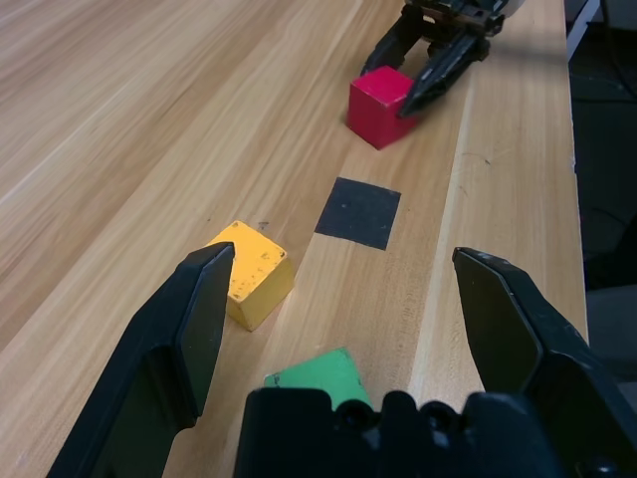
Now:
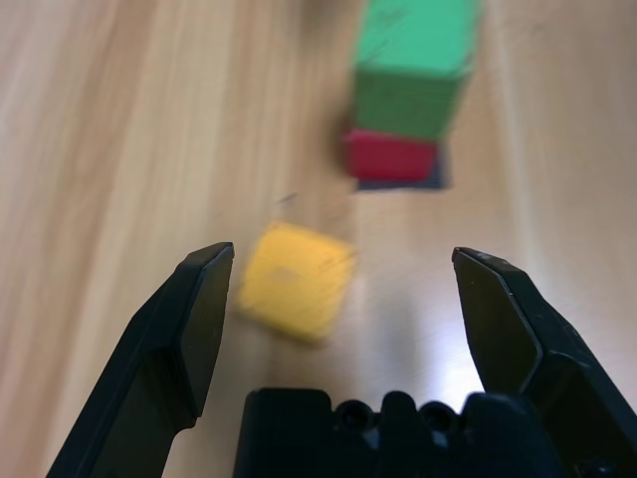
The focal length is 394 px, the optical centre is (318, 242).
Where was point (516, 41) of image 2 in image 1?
[467, 168]
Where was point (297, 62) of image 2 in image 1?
[307, 139]
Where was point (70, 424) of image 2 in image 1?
[35, 326]
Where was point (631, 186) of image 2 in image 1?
hidden
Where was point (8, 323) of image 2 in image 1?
[27, 246]
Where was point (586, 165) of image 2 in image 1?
hidden
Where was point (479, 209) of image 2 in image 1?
[398, 269]
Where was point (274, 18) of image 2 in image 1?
[303, 109]
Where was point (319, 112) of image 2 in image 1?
[309, 174]
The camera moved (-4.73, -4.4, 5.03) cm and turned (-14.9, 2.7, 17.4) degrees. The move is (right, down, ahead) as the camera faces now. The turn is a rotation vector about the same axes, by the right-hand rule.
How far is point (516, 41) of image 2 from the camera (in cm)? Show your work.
Match in image 1: (467, 168)
Lens distortion: small
Corrected for the turn = (467, 168) rotated by (14.9, -2.7, -17.4) degrees = (413, 14)
Shift in x = 413 - 516 = -103 px
Pixels from centre = 413 - 318 = 95 px
Depth = (focal length × move right - pixels from centre × move ahead) / shift = (394 × (-4.73) - 95 × 5.03) / (-103) = (-1863.62 - 477.85) / (-103) = -2341.47 / (-103) = 22.7 cm
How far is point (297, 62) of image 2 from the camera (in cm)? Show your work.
Match in image 1: (307, 139)
Lens distortion: small
Corrected for the turn = (307, 139) rotated by (14.9, -2.7, -17.4) degrees = (236, 32)
Shift in x = 236 - 297 = -61 px
Pixels from centre = 236 - 318 = -82 px
Depth = (focal length × move right - pixels from centre × move ahead) / shift = (394 × (-4.73) - (-82) × 5.03) / (-61) = (-1863.62 - (-412.46)) / (-61) = -1451.16 / (-61) = 23.8 cm
